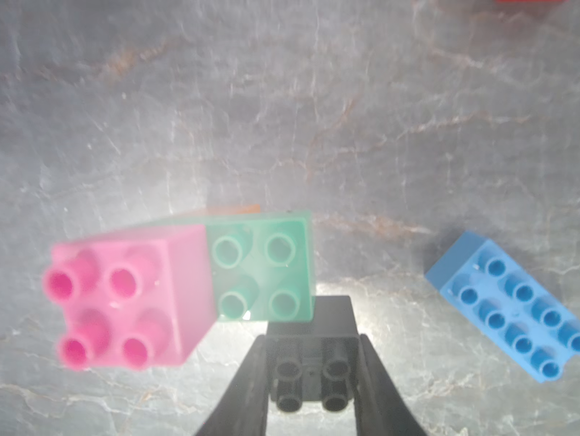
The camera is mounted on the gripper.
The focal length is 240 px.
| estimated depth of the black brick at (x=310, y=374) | 8.6 cm |
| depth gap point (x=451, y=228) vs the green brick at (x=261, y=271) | 3.8 cm |
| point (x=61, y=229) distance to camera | 15.7 cm |
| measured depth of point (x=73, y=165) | 15.0 cm |
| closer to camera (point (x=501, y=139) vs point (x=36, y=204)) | Point (x=501, y=139) |
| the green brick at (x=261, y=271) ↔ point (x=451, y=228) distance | 10.2 cm |
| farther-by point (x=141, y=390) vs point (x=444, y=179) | 4.8 cm |
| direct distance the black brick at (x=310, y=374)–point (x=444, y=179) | 10.4 cm |
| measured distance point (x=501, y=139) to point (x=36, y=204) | 25.9 cm |
